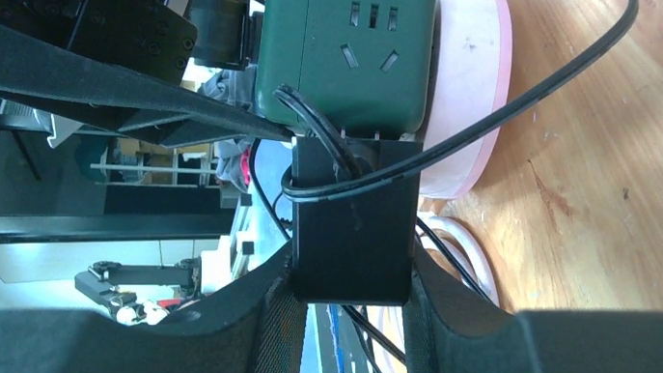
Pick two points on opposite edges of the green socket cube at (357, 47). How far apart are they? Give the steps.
Actual size ≈ 5.8 cm
Edge pixels: (261, 36), (431, 56)
Size in pixels = √((431 − 261)² + (56 − 36)²) = 171 px
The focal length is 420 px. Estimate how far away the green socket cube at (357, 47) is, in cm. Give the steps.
Distance = focal length × actual size / size in pixels = 420 × 5.8 / 171 = 14.2 cm
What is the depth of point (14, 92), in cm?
13.2
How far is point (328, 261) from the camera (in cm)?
11.2
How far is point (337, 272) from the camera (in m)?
0.112
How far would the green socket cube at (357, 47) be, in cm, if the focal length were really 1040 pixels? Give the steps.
Distance = focal length × actual size / size in pixels = 1040 × 5.8 / 171 = 35.3 cm
